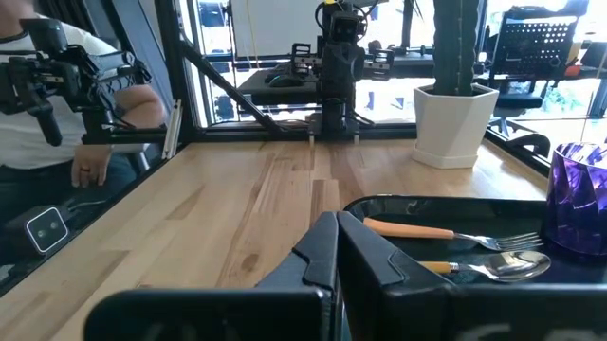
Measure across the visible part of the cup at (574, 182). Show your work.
Physical span ≈ 12.5 cm
Opposite edges: (574, 143), (574, 251)
Span in pixels = 251 − 143 = 108 px
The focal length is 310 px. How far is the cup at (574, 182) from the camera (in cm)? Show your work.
Depth = focal length × physical span / span in pixels = 310 × 12.5 / 108 = 35.9 cm
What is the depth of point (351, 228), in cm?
8.8
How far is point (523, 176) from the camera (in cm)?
54.7
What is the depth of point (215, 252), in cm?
37.8
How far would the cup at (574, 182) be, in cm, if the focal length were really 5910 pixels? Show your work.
Depth = focal length × physical span / span in pixels = 5910 × 12.5 / 108 = 684.0 cm
